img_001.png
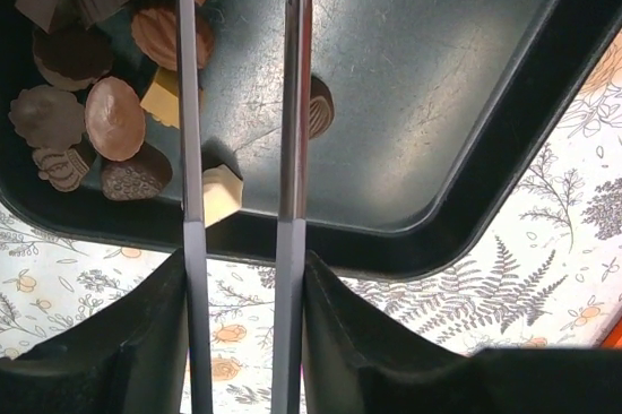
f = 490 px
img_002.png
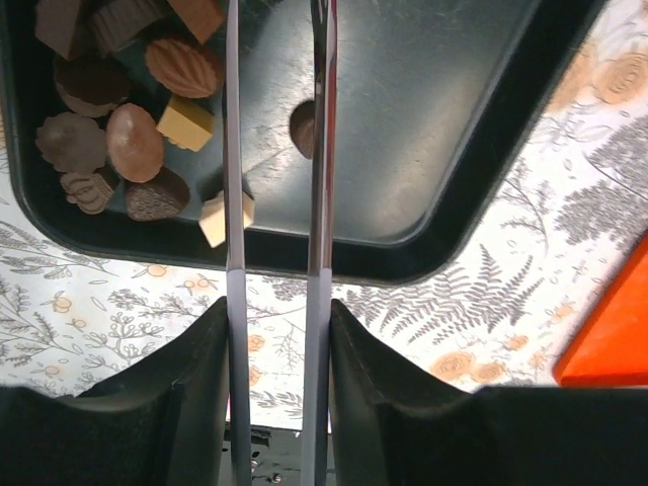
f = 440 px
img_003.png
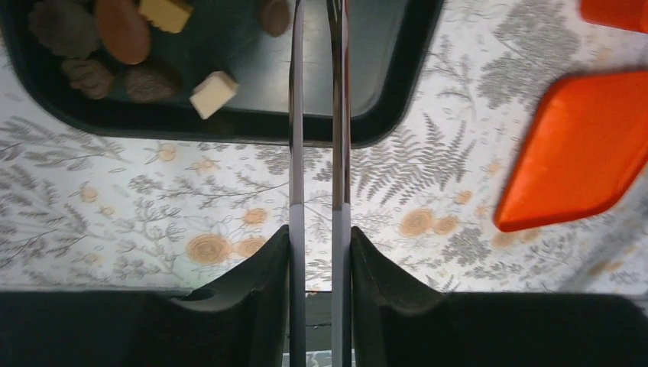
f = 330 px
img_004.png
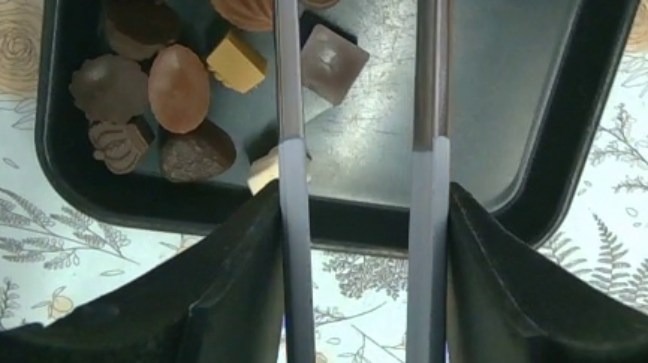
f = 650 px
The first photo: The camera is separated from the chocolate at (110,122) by 8.0 inches.
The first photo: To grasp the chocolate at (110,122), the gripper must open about 1.0 inches.
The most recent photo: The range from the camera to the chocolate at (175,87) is 10.5 inches.
